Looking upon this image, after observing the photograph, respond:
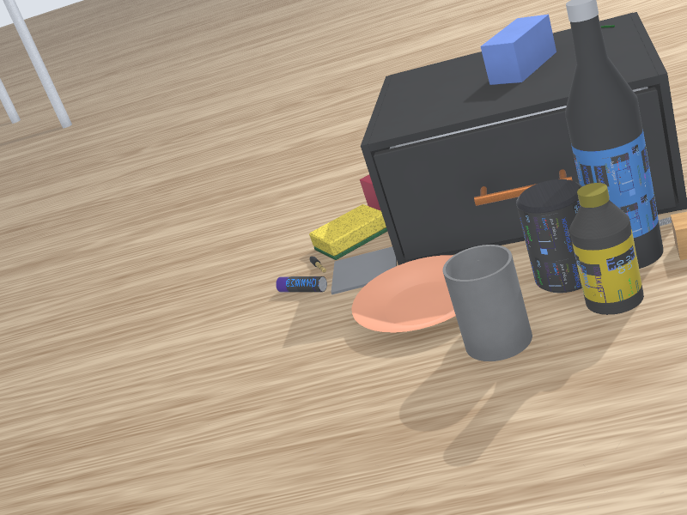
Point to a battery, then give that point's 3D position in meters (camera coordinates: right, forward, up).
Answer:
(301, 284), at (-0.055, 1.205, -0.036)

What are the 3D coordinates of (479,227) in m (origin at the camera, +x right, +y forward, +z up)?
(0.171, 1.144, 0.038)

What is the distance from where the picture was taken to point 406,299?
1.110m

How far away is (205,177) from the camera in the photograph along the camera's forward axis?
178.1 cm

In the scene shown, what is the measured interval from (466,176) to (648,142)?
0.704ft

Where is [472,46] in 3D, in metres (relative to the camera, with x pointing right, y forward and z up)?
(0.287, 2.016, 0.468)

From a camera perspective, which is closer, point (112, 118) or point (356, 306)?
point (356, 306)

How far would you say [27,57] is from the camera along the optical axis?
4.054m

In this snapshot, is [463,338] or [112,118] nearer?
[463,338]

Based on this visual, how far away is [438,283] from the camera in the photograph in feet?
3.674

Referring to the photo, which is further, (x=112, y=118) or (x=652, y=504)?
(x=112, y=118)

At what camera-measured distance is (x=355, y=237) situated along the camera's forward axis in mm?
1281

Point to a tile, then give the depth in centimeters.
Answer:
(361, 269), 121.7 centimeters

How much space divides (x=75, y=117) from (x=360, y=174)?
1394 mm

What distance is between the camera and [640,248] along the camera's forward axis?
1.008 metres

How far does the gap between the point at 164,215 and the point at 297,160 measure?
265 mm

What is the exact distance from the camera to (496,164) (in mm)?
1100

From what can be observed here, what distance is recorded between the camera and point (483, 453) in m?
0.827

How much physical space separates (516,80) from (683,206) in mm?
258
